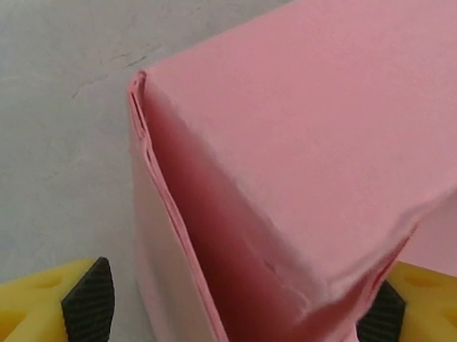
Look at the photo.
My fingers vs the paper box at (300, 138): how far apart, left to right?
=> Right 0.9 cm
Looking at this photo, what's the depth of the paper box at (300, 138)?
=> 6.0 cm
In the image seen by the wrist camera, must the arm shift upward or downward to aim at the paper box at (300, 138)?
=> Up
